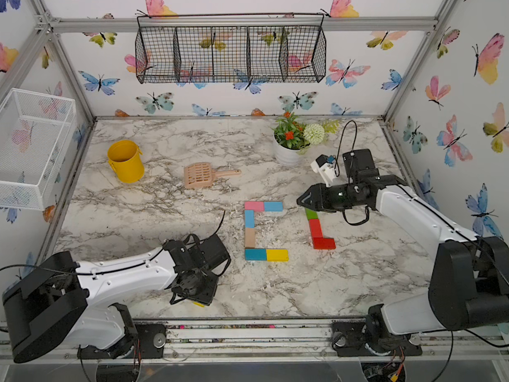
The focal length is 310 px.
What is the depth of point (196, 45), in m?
0.983
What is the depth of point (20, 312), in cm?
43.9
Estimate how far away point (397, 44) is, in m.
1.024
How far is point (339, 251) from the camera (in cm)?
89.6
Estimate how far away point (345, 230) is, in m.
0.940
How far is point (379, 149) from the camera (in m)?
1.140
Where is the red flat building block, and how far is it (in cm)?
(315, 229), 93.7 cm
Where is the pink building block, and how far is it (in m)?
(249, 205), 0.982 m
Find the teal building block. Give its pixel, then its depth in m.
(254, 254), 0.890 m
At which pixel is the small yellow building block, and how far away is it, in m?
(273, 255), 0.885 m
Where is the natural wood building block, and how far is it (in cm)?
(250, 234), 92.5 cm
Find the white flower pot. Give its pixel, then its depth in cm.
(285, 156), 104.2 cm
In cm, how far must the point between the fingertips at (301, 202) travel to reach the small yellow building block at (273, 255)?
17.2
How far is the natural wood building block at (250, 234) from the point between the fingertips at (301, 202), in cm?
18.0
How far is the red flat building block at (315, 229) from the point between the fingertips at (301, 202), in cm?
12.7
